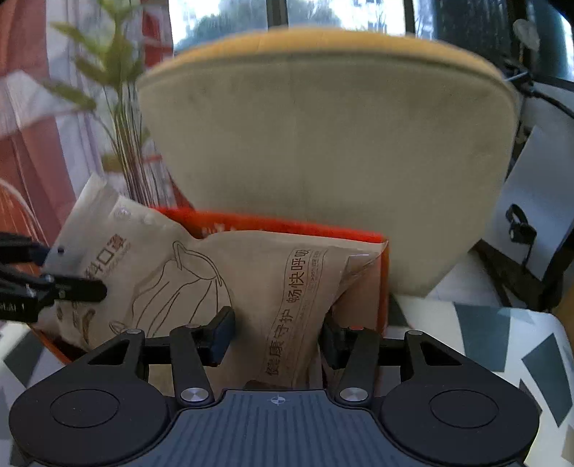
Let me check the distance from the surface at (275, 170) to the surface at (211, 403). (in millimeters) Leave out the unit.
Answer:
214
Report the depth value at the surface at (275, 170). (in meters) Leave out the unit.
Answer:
0.242
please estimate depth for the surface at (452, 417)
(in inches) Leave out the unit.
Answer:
1.5
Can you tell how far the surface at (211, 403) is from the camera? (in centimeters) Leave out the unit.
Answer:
5.0
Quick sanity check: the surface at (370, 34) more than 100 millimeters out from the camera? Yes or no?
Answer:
yes
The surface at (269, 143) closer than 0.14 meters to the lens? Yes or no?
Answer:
no
